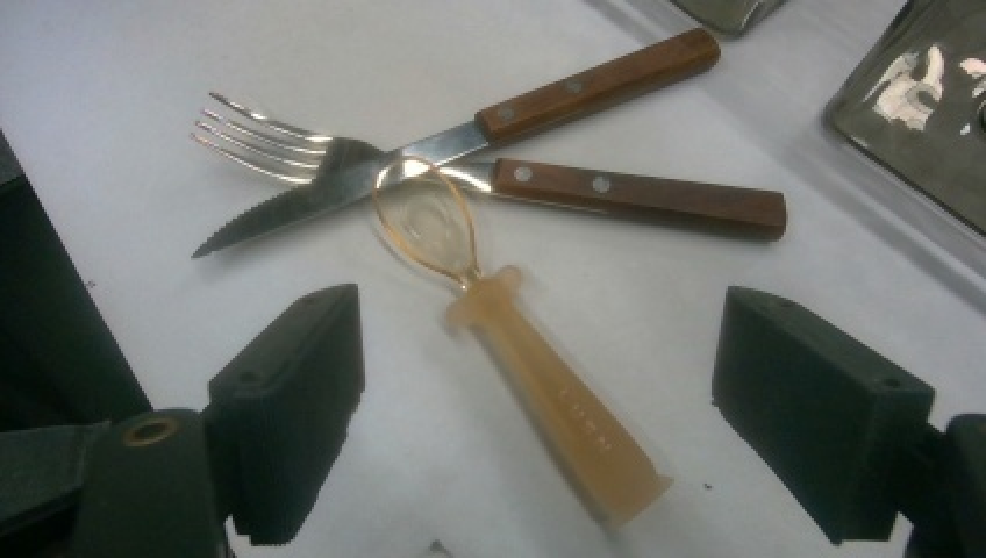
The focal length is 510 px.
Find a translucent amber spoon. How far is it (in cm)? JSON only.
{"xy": [422, 210], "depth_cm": 17.9}
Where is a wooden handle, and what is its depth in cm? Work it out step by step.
Pixel: (666, 63)
Edge pixels: (592, 70), (605, 105)
Size in pixels = √((605 − 592)² + (105 − 70)²) = 37 px
Real size ≈ 1.4 cm
Depth = focal length × real size / size in pixels = 510 × 1.4 / 37 = 19.3 cm
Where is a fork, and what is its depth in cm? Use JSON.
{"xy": [291, 154], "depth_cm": 19.1}
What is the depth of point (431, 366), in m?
0.159
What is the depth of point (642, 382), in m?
0.155
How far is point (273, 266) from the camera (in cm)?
17.4
